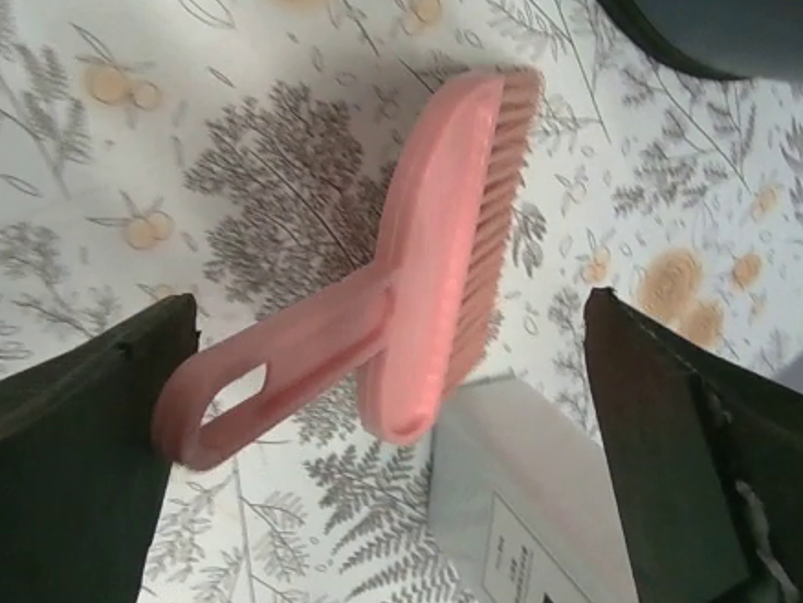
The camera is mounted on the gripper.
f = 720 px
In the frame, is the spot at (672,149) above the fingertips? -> Yes.
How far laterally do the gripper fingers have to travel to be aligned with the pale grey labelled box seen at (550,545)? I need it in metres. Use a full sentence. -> In the left-right direction, the pale grey labelled box seen at (550,545) is displaced from the claw by 0.05 m right.
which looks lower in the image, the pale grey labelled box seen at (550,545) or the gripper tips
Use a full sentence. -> The pale grey labelled box seen at (550,545) is lower in the image.
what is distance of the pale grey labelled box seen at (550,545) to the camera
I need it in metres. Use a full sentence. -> In camera coordinates, the pale grey labelled box seen at (550,545) has a depth of 0.24 m.
